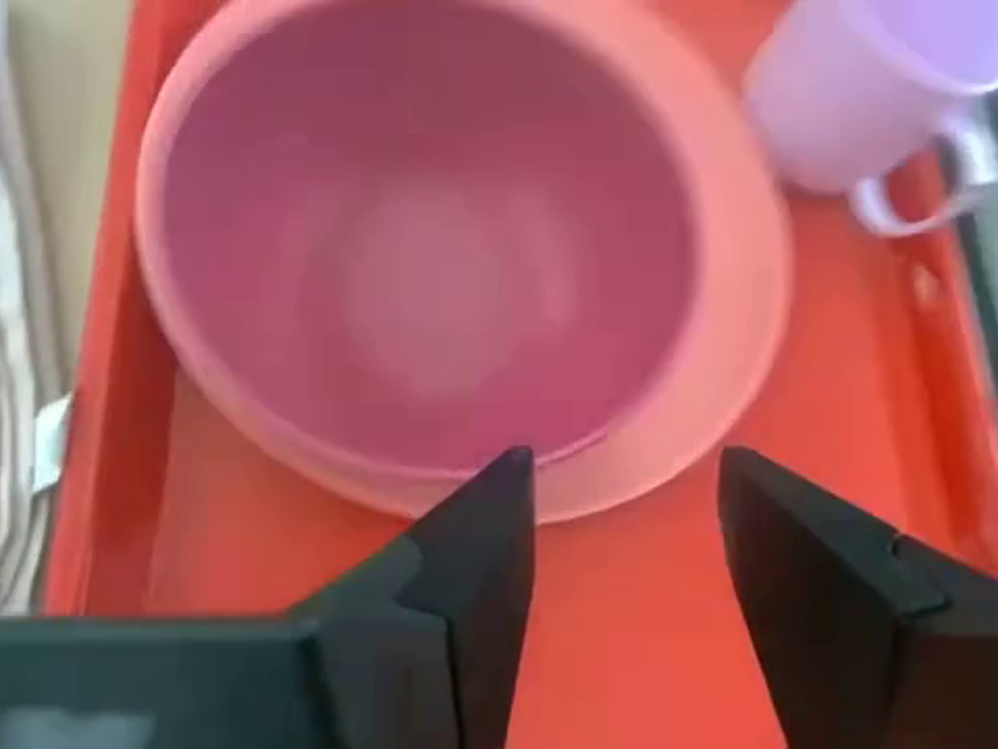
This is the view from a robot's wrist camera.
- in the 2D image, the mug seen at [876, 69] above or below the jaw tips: Above.
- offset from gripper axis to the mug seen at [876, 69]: Right: 10.3 cm, up: 7.3 cm.
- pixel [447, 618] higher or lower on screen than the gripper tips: Lower.
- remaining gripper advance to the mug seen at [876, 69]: 17.9 cm.
